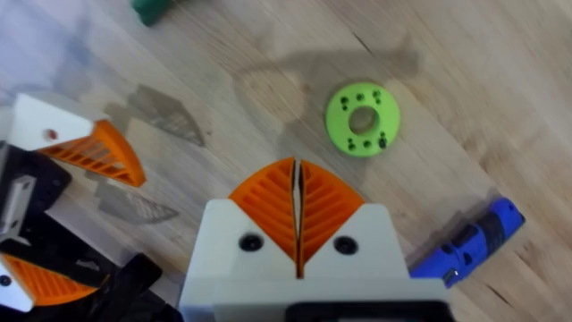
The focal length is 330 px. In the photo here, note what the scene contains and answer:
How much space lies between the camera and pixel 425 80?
403mm

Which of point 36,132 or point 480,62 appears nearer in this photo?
point 36,132

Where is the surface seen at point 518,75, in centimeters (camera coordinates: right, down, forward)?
(28.1, -9.9, 40.0)

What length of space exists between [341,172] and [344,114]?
0.083 metres

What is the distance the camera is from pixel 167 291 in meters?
0.482

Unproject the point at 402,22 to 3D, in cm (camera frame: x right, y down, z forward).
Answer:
(13.3, -15.8, 38.5)

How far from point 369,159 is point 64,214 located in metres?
0.424

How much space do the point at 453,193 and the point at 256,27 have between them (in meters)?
0.335

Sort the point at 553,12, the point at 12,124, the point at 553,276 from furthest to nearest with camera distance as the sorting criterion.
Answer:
the point at 553,276
the point at 553,12
the point at 12,124

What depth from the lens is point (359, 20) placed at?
1.262 feet

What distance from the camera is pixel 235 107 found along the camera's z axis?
1.357 feet

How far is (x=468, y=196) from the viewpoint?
0.442m

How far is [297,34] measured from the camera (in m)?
0.389

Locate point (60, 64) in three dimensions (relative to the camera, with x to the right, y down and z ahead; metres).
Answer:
(-0.284, -0.113, 0.403)

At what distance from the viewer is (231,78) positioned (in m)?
0.403

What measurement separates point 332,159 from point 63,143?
0.956 ft

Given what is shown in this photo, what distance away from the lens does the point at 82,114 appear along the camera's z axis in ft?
0.808

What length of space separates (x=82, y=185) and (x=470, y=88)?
521 millimetres

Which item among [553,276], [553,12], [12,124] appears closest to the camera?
[12,124]

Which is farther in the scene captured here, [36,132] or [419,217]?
[419,217]

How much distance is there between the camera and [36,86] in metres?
0.411

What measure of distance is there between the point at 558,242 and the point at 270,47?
1.573ft

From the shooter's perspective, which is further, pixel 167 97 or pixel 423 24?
pixel 167 97
